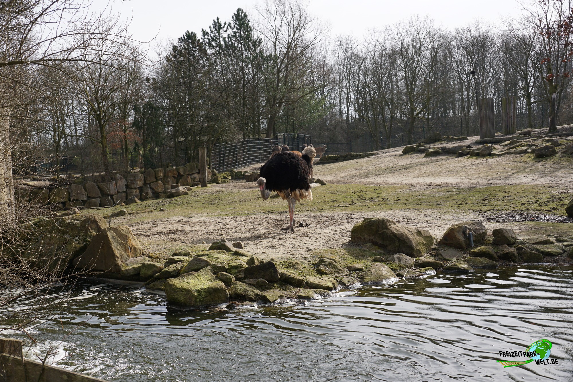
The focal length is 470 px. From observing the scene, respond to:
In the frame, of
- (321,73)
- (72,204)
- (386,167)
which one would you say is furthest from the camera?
(321,73)

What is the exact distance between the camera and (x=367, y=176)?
2047 cm

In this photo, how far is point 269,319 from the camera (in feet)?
18.7

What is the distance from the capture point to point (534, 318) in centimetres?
529

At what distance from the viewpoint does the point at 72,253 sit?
819 cm

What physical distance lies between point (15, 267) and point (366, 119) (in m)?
41.7

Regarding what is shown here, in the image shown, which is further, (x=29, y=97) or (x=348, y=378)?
(x=29, y=97)

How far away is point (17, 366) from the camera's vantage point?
335 cm

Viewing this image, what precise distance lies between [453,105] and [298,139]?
2286cm

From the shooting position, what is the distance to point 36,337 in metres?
5.29

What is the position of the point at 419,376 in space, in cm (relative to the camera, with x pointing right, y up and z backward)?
(115, -160, -401)

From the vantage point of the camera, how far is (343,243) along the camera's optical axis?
8.95 m

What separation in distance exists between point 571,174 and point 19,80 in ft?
50.3

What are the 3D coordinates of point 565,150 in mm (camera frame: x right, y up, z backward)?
(10525, 1532, -17562)

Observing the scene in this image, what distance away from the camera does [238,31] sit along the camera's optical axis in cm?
3017

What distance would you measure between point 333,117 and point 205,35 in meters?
24.7

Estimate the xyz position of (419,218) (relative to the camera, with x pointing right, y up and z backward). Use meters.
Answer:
(3.08, -0.63, -10.80)

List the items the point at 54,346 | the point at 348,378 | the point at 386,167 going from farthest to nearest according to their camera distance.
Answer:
1. the point at 386,167
2. the point at 54,346
3. the point at 348,378

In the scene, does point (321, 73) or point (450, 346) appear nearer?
point (450, 346)

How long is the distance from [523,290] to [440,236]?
2683mm

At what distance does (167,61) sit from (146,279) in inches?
746

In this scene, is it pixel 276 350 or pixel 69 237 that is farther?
pixel 69 237

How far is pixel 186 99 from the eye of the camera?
24422mm
